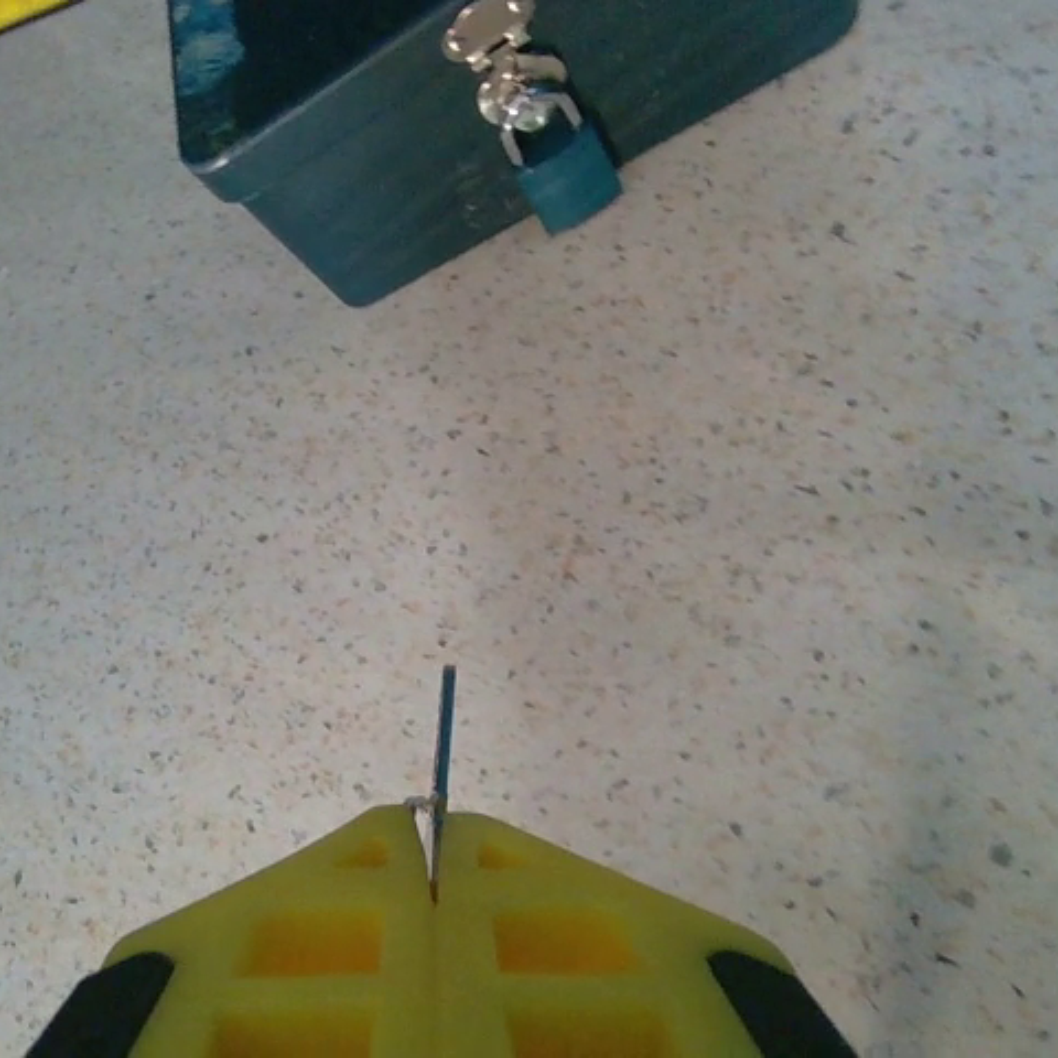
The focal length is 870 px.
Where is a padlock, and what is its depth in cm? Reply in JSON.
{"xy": [552, 159], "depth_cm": 23.1}
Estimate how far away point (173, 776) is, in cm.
26.0
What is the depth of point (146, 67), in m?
0.414
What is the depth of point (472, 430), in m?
0.247
